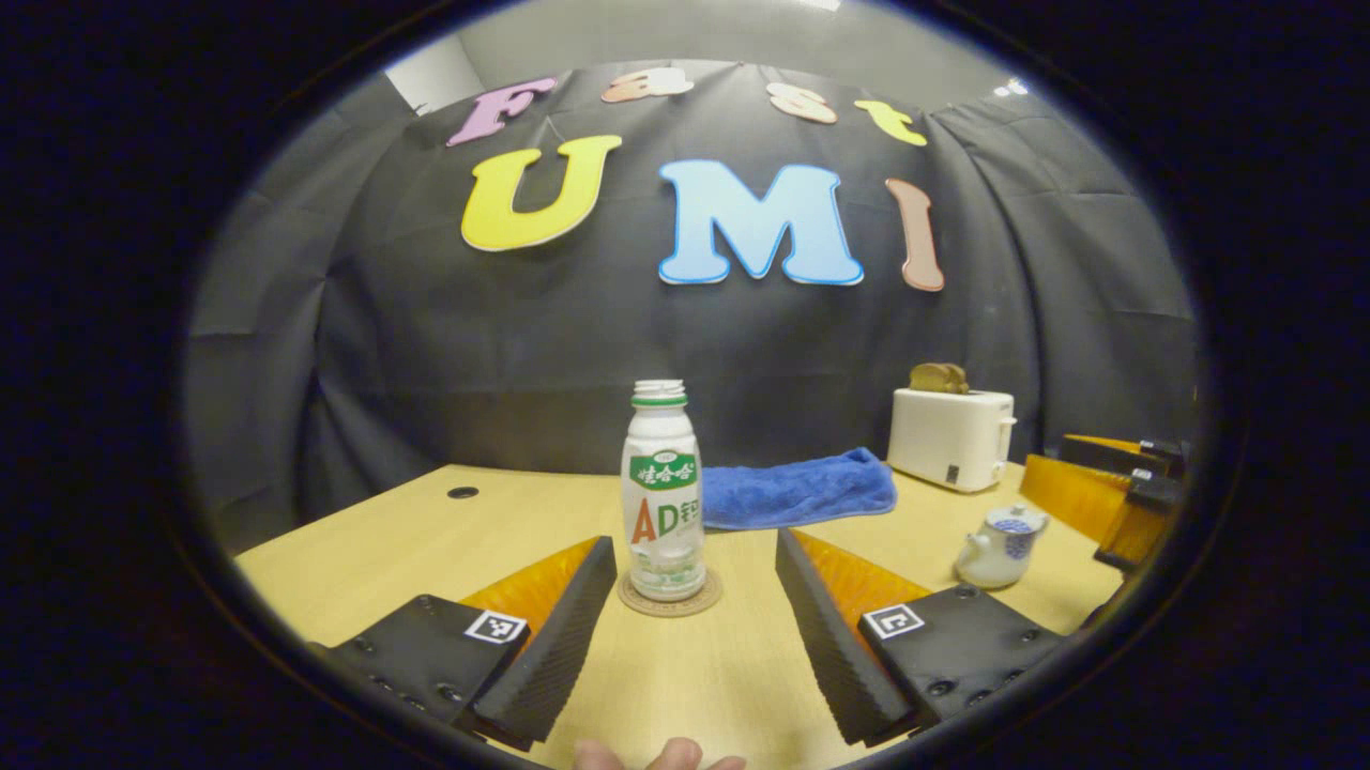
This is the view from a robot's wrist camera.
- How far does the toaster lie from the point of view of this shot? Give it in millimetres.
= 439
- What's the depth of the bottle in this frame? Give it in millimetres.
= 238
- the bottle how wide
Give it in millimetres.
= 58
